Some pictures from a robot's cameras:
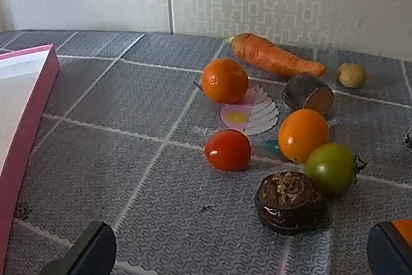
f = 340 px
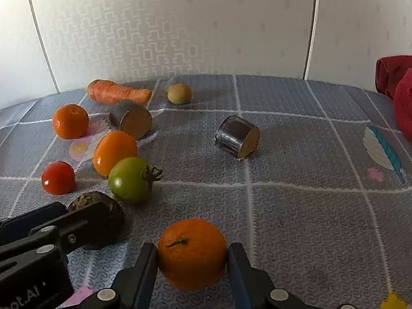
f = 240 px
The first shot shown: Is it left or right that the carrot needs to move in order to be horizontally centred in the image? left
